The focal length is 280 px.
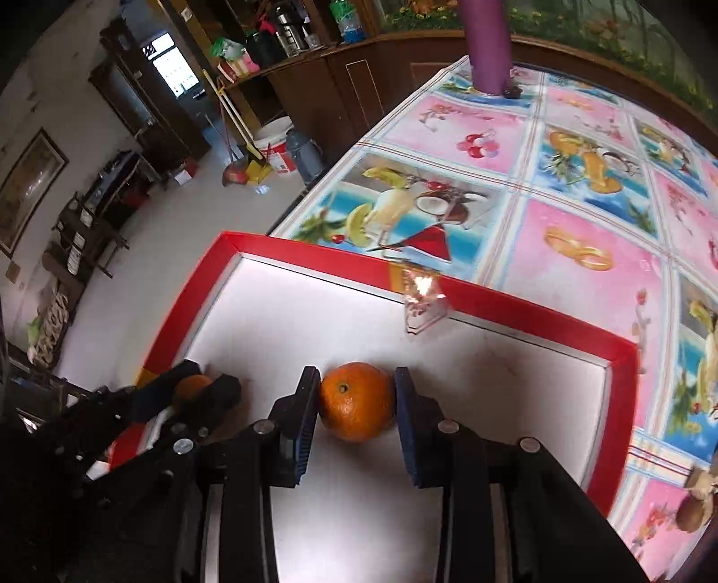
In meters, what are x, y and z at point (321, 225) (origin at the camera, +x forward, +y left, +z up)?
(0.194, 0.025, 0.056)

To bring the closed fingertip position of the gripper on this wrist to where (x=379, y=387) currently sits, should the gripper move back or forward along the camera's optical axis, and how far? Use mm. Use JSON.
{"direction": "back", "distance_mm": 26}

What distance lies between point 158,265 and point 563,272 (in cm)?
232.9

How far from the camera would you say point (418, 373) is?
0.417 ft

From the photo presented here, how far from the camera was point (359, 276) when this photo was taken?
150 mm

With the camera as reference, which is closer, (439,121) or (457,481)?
(457,481)

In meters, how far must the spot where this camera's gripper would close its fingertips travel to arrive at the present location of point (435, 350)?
0.04

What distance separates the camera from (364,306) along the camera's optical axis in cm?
15.1

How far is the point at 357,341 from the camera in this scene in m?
0.14

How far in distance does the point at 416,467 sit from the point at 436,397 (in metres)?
0.06

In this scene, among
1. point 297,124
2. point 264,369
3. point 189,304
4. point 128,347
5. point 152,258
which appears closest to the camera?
point 264,369

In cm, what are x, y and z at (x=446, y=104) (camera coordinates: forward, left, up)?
(25.1, -10.6, 23.3)

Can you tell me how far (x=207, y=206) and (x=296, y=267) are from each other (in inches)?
86.18

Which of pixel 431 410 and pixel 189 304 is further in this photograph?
pixel 189 304

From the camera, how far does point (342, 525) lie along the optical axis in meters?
0.10

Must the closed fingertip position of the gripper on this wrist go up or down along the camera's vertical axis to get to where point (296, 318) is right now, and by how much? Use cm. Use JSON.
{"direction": "up", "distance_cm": 2.8}

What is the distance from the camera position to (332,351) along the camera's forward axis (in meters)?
0.14

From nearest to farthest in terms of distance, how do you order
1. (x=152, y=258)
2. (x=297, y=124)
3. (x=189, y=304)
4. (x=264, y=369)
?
(x=264, y=369) < (x=189, y=304) < (x=297, y=124) < (x=152, y=258)

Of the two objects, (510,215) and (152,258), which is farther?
(152,258)

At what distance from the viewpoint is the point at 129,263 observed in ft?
6.62

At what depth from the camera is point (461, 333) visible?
131 mm

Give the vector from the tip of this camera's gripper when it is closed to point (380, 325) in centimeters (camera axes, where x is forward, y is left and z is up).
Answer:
(1.4, -1.2, 2.5)

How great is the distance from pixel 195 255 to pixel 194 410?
5.964 ft

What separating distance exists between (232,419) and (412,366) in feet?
0.34

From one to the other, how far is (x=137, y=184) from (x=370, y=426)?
4245 millimetres

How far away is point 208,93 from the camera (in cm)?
129.9

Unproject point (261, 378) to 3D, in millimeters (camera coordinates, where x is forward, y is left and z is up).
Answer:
(145, 53, -42)
